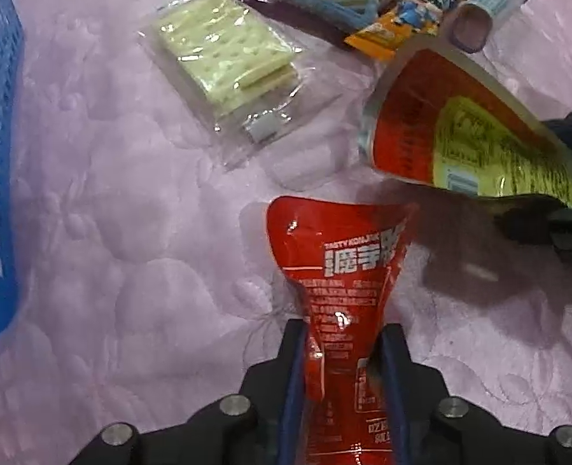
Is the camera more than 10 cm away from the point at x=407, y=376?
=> no
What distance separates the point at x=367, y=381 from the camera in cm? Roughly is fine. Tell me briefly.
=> 10 cm.
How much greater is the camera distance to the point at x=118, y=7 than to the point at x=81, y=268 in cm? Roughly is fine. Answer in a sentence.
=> It's 5 cm farther away.
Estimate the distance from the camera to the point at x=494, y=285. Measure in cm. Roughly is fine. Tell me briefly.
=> Depth: 12 cm.
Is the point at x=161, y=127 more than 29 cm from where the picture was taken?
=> no
